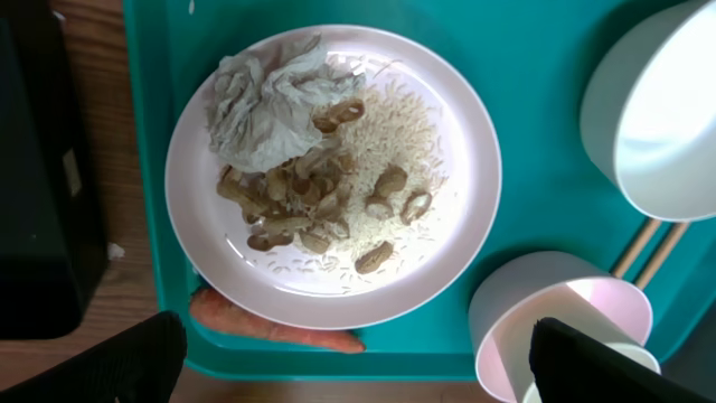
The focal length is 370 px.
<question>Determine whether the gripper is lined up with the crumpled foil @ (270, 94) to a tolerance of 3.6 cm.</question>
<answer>No</answer>
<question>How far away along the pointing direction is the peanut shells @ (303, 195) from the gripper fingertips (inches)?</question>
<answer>3.9 in</answer>
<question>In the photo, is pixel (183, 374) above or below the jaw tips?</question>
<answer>Below</answer>
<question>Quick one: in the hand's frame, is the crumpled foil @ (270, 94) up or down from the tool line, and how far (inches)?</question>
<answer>Up by 1.8 in</answer>
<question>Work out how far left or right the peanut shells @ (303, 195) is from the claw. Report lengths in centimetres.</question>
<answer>Left by 2.8 cm</answer>
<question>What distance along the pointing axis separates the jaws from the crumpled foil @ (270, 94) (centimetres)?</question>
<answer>9.4 cm</answer>
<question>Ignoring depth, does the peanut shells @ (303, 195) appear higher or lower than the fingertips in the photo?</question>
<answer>Higher</answer>
